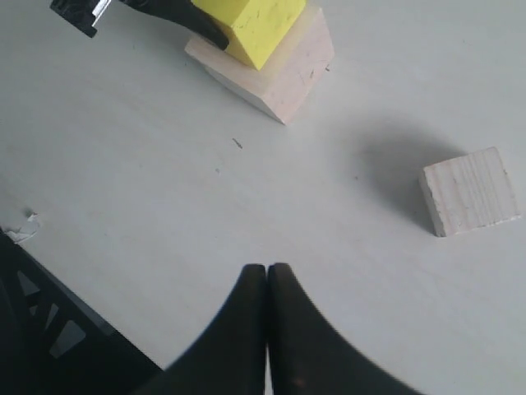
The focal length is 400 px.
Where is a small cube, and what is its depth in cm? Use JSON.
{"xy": [468, 191], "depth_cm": 27.7}
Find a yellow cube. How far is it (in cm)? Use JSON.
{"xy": [255, 25], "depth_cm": 25.2}
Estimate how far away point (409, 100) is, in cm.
34.6
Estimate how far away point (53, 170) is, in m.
0.46
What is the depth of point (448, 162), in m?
0.28
